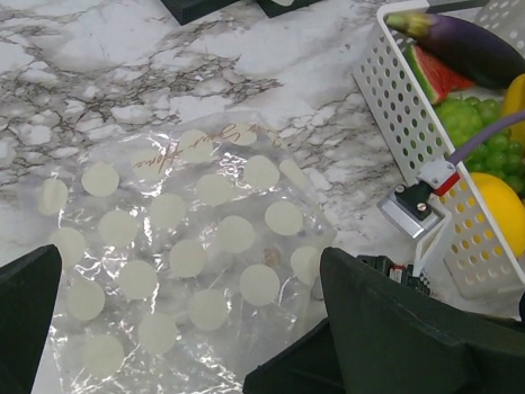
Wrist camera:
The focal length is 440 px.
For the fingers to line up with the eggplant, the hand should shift 26.4 centimetres right.
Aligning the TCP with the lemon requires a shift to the right.
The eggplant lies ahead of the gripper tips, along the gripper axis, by 32.0 centimetres.
